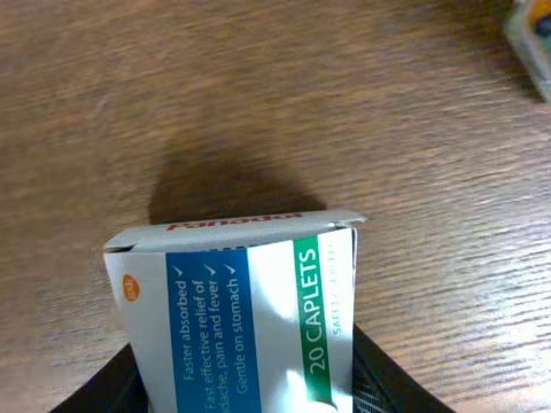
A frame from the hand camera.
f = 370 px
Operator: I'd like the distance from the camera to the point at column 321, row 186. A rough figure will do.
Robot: 9 cm
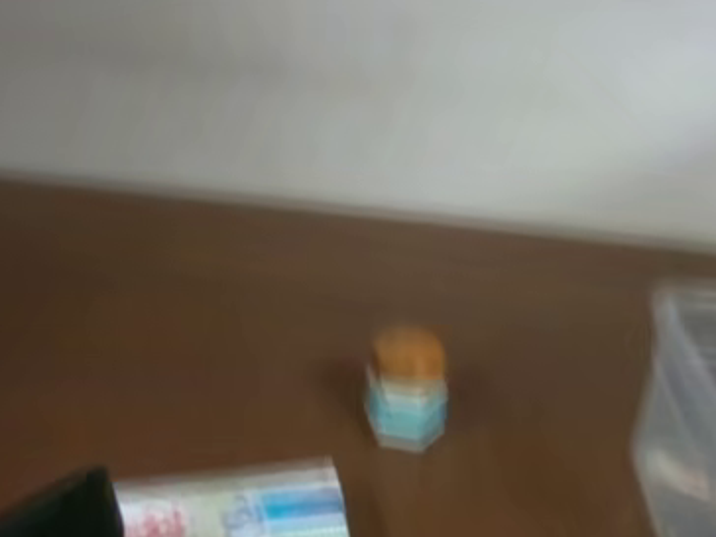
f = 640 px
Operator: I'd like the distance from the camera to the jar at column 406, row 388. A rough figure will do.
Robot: 34 cm
